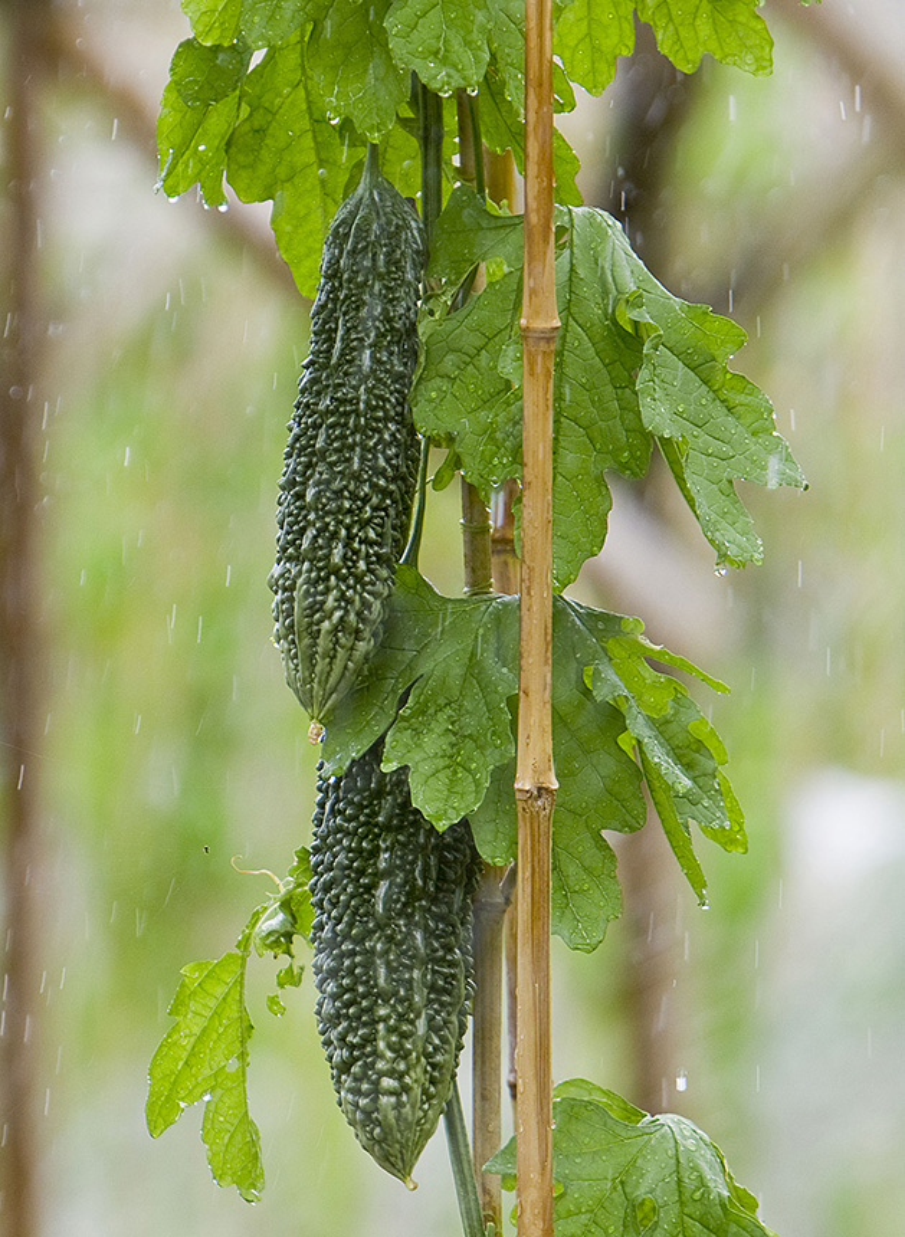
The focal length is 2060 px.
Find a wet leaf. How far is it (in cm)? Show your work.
Location: (291, 158)
Endpoints: (274, 49), (311, 294)
Span in the image = √((311 − 274)² + (294 − 49)²) = 248 px
Physical span ≈ 10.1 cm
Depth = focal length × physical span ÷ span in the image = 2060 × 10.1 ÷ 248 = 83.9 cm
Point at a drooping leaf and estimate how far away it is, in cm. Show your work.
Location: (592, 737)
Endpoints: (373, 659), (741, 832)
Span in the image = √((741 − 373)² + (832 − 659)²) = 407 px
Physical span ≈ 15.1 cm
Depth = focal length × physical span ÷ span in the image = 2060 × 15.1 ÷ 407 = 76.4 cm
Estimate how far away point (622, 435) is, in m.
0.753
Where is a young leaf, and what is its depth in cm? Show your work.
Location: (209, 1070)
Endpoints: (200, 964), (220, 1183)
Span in the image = √((220 − 200)² + (1183 − 964)²) = 220 px
Physical span ≈ 9.3 cm
Depth = focal length × physical span ÷ span in the image = 2060 × 9.3 ÷ 220 = 87.1 cm
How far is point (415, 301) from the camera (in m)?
0.772
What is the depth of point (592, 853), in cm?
76.2
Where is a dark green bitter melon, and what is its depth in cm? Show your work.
Location: (351, 445)
Endpoints: (317, 721), (373, 147)
Span in the image = √((373 − 317)² + (721 − 147)²) = 577 px
Physical span ≈ 21.1 cm
Depth = focal length × physical span ÷ span in the image = 2060 × 21.1 ÷ 577 = 75.3 cm
